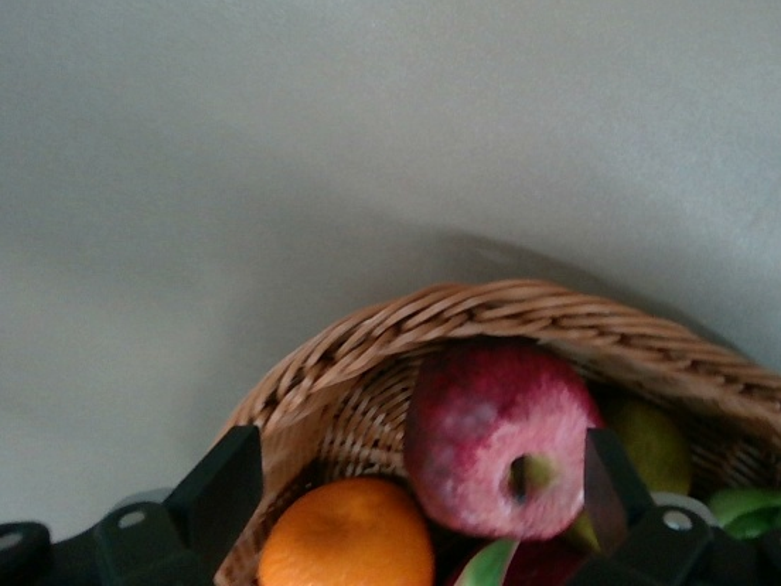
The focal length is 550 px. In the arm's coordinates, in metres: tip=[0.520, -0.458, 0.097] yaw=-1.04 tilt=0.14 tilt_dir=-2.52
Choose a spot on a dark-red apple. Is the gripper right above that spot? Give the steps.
Dark-red apple: pixel (502, 438)
Going straight down, the gripper lands at: (426, 415)
Gap right in the picture ≈ 0.025 m
Gap up in the picture ≈ -0.002 m
Picture right, in the arm's axes = (cos(yaw), sin(yaw)) = (cos(-1.04), sin(-1.04)) = (0.506, -0.862)
Picture up, in the arm's axes = (-sin(yaw), cos(yaw)) = (0.862, 0.506)
Move = gap right * picture right + gap up * picture up = 0.025 * (0.506, -0.862) + (-0.002) * (0.862, 0.506) = (0.011, -0.023) m
New position = tip + move = (0.520, -0.458) + (0.011, -0.023) = (0.531, -0.481) m
Distance to move = sqrt(0.011^2 + (-0.023)^2) = 0.025 m
Lined up (within 0.02 m)? 0.025 >= 0.02, so no
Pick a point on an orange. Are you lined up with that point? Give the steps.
Orange: pixel (347, 535)
Going straight down, the gripper lands at: (426, 415)
Gap right in the picture ≈ -0.034 m
Gap up in the picture ≈ -0.062 m
Picture right, in the arm's axes = (cos(yaw), sin(yaw)) = (cos(-1.04), sin(-1.04)) = (0.506, -0.862)
Picture up, in the arm's axes = (-sin(yaw), cos(yaw)) = (0.862, 0.506)
Move = gap right * picture right + gap up * picture up = -0.034 * (0.506, -0.862) + (-0.062) * (0.862, 0.506) = (-0.071, -0.002) m
New position = tip + move = (0.520, -0.458) + (-0.071, -0.002) = (0.449, -0.460) m
Distance to move = sqrt((-0.071)^2 + (-0.002)^2) = 0.071 m
Lined up (within 0.02 m)? 0.071 >= 0.02, so no
